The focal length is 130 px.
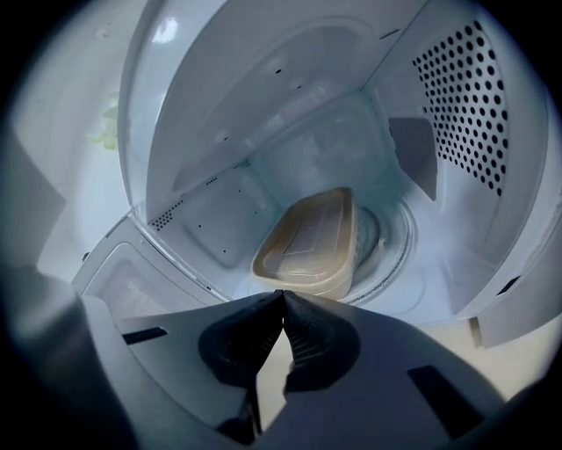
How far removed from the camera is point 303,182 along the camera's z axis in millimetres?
308

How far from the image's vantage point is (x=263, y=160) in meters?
0.302

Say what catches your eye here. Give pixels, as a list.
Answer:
- perforated side wall [460,97]
- glass turntable [386,251]

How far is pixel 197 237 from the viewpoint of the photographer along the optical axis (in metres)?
0.198

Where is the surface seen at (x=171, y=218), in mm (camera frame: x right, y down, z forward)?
(-168, -12, 165)

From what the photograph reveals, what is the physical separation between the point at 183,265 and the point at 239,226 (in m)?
0.135

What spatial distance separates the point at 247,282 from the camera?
0.239 meters

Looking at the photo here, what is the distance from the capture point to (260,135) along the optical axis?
0.721ft

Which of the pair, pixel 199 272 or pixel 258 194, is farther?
pixel 258 194

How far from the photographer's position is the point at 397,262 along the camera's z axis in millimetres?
116

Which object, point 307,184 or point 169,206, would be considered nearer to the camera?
point 169,206

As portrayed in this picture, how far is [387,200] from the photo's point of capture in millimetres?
184

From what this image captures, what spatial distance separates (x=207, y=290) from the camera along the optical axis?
18.9 centimetres

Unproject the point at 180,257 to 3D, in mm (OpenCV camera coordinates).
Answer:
(-152, 46, 164)

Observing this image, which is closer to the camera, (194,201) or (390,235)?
(390,235)

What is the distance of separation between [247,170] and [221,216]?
13.9cm

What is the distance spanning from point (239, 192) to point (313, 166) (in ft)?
0.573

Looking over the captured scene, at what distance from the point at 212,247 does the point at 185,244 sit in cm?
4.8
